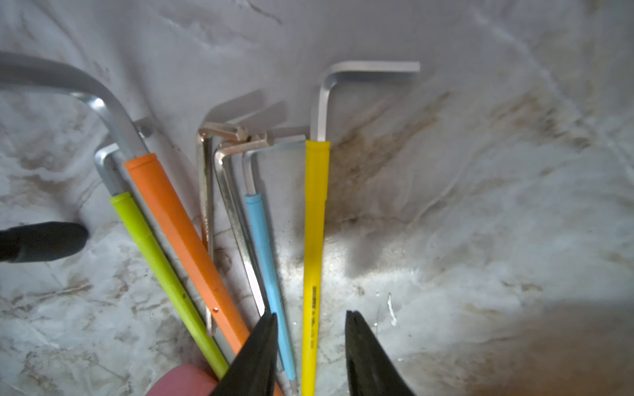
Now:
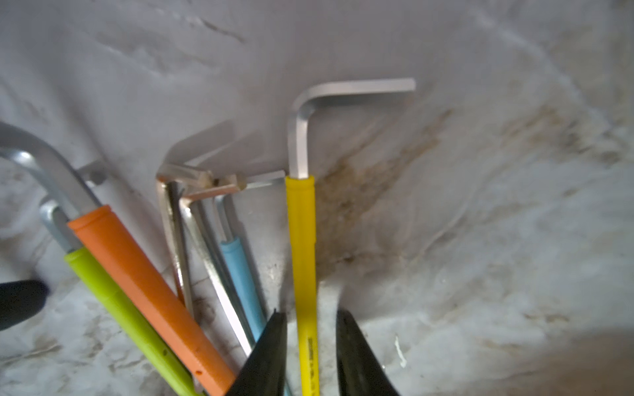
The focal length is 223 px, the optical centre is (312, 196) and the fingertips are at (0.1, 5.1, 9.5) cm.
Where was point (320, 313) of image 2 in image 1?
[324, 268]
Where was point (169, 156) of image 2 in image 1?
[208, 117]
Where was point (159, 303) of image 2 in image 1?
[188, 242]
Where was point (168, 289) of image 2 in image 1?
[196, 234]
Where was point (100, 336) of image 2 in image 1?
[127, 278]
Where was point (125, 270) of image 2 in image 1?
[165, 209]
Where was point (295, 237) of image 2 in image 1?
[309, 193]
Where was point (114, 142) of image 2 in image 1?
[163, 102]
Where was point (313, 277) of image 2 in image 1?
[321, 232]
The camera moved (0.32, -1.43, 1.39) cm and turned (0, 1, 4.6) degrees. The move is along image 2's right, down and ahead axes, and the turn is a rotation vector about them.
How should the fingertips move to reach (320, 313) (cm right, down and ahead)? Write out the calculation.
Match in image 1: (324, 268)
Lens distortion: small
Without the rotation = (324, 268) rotated by (0, -1, -4.6) degrees = (326, 267)
Parallax in y = 267 - 313 = -46 px
Pixels from centre = 267 - 196 = 71 px
Depth = (focal length * move down - pixels from centre * move ahead) / parallax = (223 * (-1.43) - 71 * 1.39) / (-46) = (-318.89 - 98.69) / (-46) = -417.58 / (-46) = 9.1 cm
Right of the camera: about 0.3 cm
Down from the camera: about 4.4 cm
From the fingertips = (right, down, depth) - fingertips = (0.3, 4.4, 9.1) - (0.1, 5.1, 9.5) = (0.2, -0.7, -0.4) cm
Between the fingers? yes
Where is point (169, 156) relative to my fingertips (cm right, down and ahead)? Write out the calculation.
Match in image 1: (208, 117)
Lens distortion: small, but non-square pixels can throw off triangulation
Depth: about 8.0 cm
Right of the camera = (x - centre x) * depth / focal length = (169 - 312) * 8.0 / 223 = -5.1 cm
Down from the camera = (y - centre y) * depth / focal length = (156 - 196) * 8.0 / 223 = -1.4 cm
From the fingertips = (right, down, depth) - fingertips = (-5.1, -1.4, 8.0) - (0.1, 5.1, 9.5) = (-5.2, -6.5, -1.5) cm
Between the fingers? no
